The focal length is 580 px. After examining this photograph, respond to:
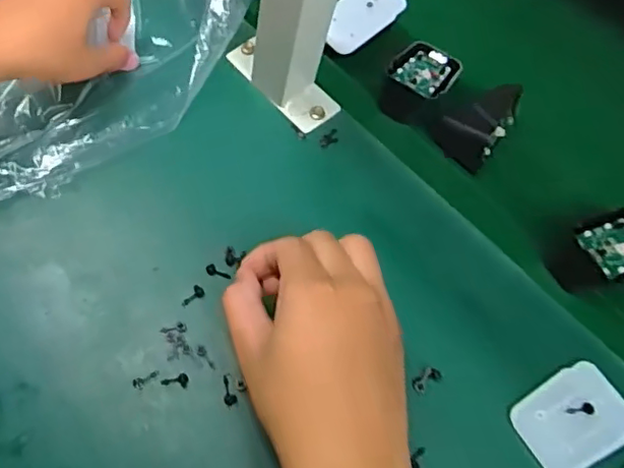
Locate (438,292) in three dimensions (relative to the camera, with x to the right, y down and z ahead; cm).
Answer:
(7.8, 3.6, 42.9)

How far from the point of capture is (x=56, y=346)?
37.0 cm

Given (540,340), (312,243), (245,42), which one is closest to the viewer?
(312,243)

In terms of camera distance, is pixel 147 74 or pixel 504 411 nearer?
pixel 504 411

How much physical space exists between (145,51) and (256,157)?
13.7 centimetres

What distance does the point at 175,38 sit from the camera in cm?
47.8

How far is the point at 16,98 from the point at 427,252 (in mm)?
335

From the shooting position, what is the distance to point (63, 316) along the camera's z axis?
1.236 ft

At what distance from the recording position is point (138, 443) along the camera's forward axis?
0.36 m

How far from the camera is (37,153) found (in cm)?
40.6

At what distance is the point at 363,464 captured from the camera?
0.29 meters

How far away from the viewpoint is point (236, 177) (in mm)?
444

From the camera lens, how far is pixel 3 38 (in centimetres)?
33.5

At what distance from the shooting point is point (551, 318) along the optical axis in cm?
44.3

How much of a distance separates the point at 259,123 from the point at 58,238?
7.13 inches

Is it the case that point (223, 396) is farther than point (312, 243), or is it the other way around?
point (223, 396)

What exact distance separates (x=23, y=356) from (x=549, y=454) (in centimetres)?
32.4

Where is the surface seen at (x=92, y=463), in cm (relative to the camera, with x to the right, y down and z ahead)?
(-13.3, 13.8, 35.2)

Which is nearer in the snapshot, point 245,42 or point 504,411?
point 504,411

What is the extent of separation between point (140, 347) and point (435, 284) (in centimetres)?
20.2

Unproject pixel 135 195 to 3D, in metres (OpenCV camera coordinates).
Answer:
(-0.132, -0.028, 0.418)

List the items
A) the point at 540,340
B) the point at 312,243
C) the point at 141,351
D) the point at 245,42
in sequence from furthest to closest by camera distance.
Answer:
1. the point at 245,42
2. the point at 540,340
3. the point at 141,351
4. the point at 312,243

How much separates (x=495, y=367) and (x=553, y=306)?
0.209 ft
